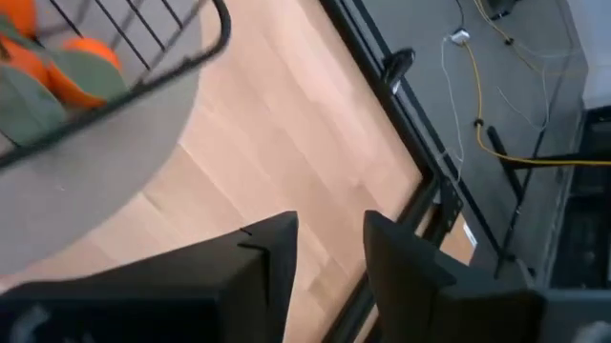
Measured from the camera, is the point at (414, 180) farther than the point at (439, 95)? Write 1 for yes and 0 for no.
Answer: 0
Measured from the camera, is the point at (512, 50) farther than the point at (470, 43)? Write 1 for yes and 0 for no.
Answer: 1
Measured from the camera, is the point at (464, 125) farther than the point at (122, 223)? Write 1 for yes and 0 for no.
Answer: 1
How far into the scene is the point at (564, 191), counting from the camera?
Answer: about 2.99m
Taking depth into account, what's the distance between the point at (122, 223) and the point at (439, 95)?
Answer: about 2.03m
